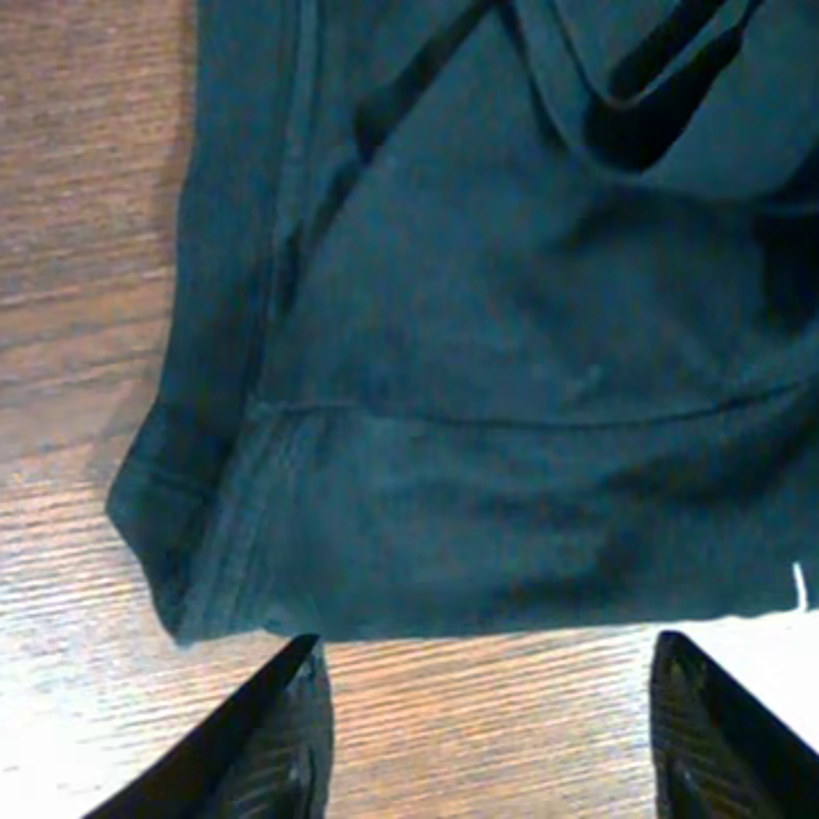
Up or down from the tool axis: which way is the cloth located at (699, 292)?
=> up
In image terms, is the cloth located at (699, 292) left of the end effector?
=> no
